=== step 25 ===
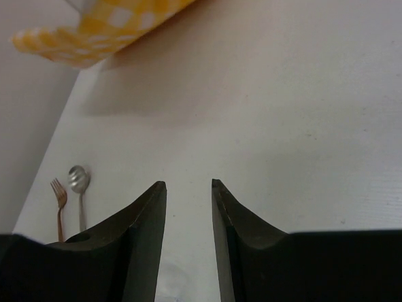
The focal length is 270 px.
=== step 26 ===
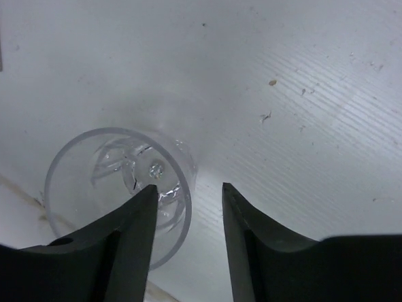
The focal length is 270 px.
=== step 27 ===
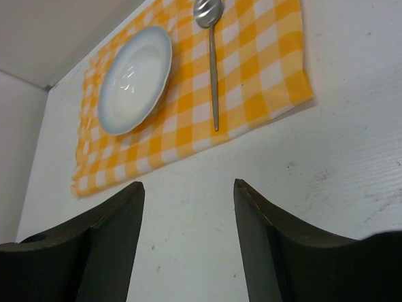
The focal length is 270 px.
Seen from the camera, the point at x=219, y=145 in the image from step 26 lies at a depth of 21.7 cm.
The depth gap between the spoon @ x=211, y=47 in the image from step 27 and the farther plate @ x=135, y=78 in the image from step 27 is 9.8 cm.
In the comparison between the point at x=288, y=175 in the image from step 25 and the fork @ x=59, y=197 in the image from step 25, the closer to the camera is the point at x=288, y=175 in the image from step 25.
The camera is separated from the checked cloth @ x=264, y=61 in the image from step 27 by 27.9 cm.
